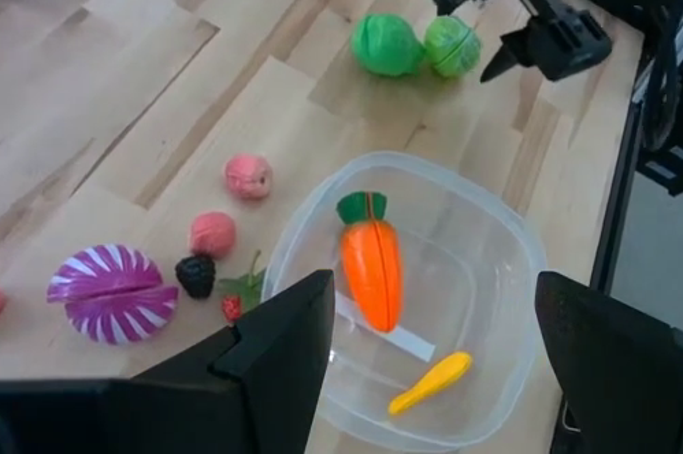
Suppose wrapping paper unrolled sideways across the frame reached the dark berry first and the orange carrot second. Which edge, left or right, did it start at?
left
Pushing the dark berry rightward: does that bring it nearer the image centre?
yes
